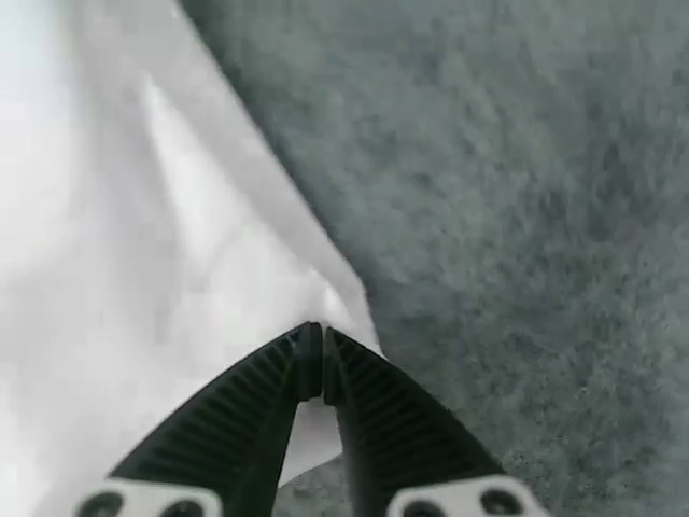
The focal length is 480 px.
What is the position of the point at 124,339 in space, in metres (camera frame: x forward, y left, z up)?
(0.130, 0.062, -0.022)

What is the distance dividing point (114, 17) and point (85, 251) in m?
0.060

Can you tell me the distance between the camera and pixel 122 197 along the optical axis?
125 mm

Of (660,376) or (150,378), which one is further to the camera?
(660,376)

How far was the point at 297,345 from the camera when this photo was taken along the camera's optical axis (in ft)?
0.395

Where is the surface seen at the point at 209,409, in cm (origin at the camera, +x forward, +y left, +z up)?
(9.5, 2.9, -2.9)

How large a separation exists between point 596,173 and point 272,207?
0.097 metres

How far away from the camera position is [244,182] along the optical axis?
128 millimetres

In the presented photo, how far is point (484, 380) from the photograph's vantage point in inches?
5.97

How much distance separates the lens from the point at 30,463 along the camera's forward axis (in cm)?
13.6

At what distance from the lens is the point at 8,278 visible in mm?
127

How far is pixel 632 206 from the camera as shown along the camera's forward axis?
150mm

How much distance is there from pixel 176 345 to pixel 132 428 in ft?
0.090

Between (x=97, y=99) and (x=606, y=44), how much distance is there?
0.465 ft

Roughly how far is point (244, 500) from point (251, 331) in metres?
0.060

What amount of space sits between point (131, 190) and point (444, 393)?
107mm

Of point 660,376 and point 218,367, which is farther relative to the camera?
point 660,376

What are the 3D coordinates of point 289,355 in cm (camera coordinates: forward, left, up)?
(11.6, 1.6, -2.3)

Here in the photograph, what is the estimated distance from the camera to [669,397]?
0.534 feet

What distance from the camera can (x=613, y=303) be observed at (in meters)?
0.154
